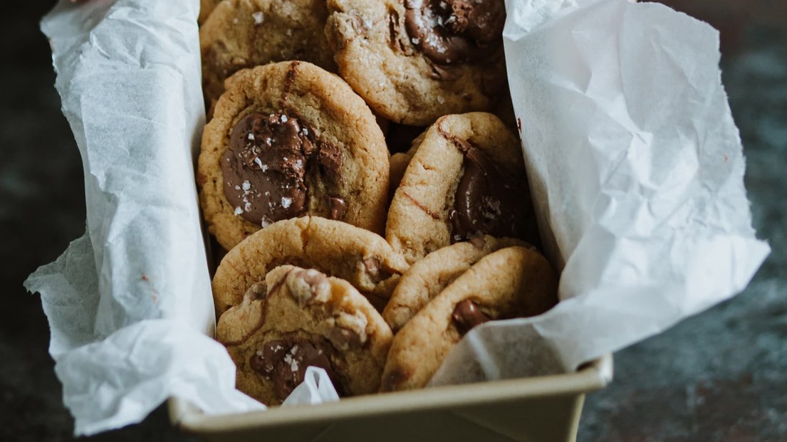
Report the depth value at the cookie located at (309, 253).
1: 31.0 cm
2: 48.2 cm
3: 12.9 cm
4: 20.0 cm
2
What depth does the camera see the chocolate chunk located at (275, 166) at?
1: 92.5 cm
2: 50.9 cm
2
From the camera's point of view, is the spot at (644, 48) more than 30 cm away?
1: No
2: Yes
2
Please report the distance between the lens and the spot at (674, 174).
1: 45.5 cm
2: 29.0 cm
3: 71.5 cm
1
